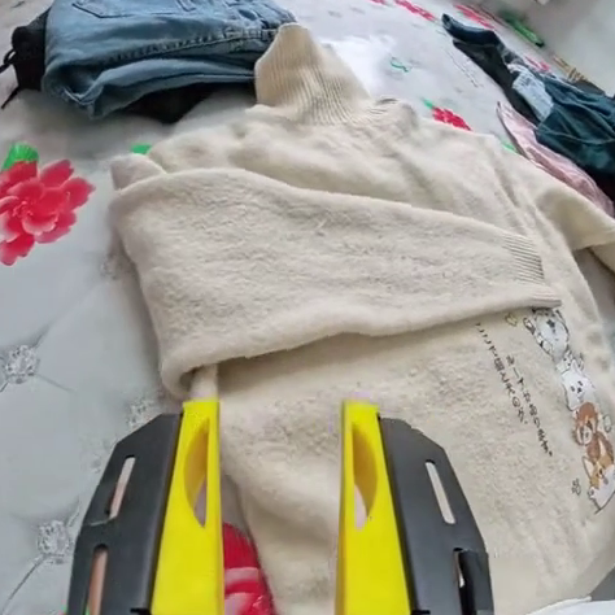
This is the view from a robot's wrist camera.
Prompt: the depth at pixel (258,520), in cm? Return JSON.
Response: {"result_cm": 23.2}

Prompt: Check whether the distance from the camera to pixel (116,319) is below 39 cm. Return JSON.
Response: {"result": true}

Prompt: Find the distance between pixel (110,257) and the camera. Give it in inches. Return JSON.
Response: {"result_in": 12.2}

